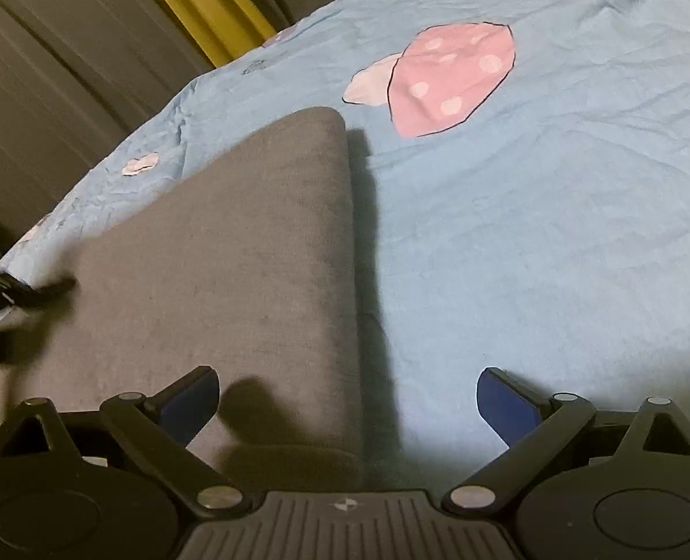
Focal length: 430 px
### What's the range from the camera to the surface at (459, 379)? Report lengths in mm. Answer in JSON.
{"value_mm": 159}

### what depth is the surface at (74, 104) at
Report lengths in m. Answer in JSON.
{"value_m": 1.118}

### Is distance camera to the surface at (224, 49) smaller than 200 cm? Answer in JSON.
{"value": true}

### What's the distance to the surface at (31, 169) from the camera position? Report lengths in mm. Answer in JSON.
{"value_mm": 1245}

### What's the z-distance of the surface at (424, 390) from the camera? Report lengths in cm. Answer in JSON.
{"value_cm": 16.5}

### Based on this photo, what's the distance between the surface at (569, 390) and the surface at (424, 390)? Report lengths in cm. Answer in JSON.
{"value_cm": 5.7}

